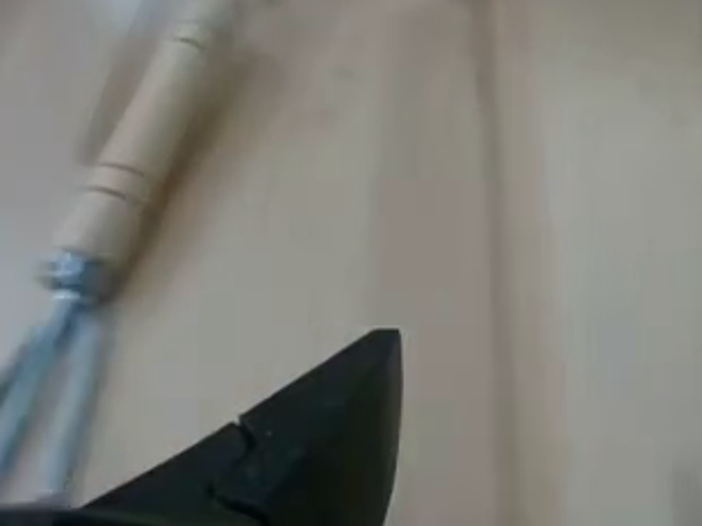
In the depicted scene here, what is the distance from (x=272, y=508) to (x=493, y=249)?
114 millimetres

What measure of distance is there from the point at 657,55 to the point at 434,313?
0.306 ft

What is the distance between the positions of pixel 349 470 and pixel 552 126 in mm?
126

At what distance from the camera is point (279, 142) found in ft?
0.68

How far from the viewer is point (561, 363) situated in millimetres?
149

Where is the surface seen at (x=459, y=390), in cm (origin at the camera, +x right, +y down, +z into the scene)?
(2.3, 2.6, 15.3)

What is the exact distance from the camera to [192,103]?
0.21 metres

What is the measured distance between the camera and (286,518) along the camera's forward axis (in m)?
0.07

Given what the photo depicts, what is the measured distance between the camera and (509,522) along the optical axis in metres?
0.14

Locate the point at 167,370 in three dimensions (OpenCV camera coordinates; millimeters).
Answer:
(-40, 24, 179)

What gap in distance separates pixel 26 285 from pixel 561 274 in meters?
0.14

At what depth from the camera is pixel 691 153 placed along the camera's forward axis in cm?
16.5

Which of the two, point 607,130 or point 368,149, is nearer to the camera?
point 607,130

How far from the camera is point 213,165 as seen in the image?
0.692 ft

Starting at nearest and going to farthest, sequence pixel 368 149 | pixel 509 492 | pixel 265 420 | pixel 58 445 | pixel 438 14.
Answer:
pixel 265 420 < pixel 509 492 < pixel 58 445 < pixel 368 149 < pixel 438 14

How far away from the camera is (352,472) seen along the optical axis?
0.08 m

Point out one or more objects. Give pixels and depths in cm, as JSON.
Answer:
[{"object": "rake", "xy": [103, 226], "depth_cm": 19.1}]

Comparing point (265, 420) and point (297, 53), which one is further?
point (297, 53)
